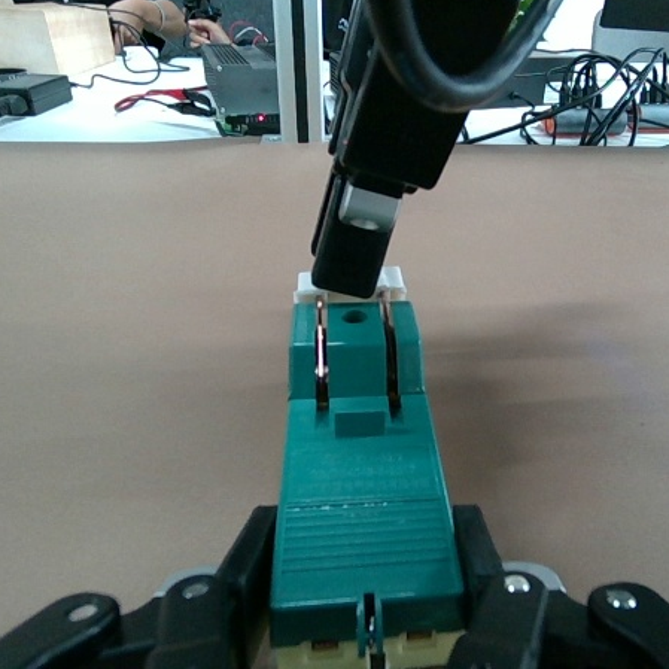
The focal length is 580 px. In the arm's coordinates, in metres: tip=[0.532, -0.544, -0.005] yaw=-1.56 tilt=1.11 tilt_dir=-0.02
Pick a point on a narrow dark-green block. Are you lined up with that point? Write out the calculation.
Narrow dark-green block: pixel (365, 468)
Going straight down, the gripper lands at: (369, 536)
Gap right in the picture ~ -0.001 m
Gap up in the picture ~ -0.001 m
Picture right, in the arm's axes = (cos(yaw), sin(yaw)) = (cos(-1.56), sin(-1.56)) = (0.011, -1.000)
Picture up, in the arm's axes = (-sin(yaw), cos(yaw)) = (1.000, 0.011)
Move = gap right * picture right + gap up * picture up = -0.001 * (0.011, -1.000) + (-0.001) * (1.000, 0.011) = (-0.001, 0.001) m
New position = tip + move = (0.532, -0.544) + (-0.001, 0.001) = (0.531, -0.543) m
Distance to move = sqrt((-0.001)**2 + 0.001**2) = 0.001 m
Lined up (within 0.02 m)? 0.001 < 0.02, so yes
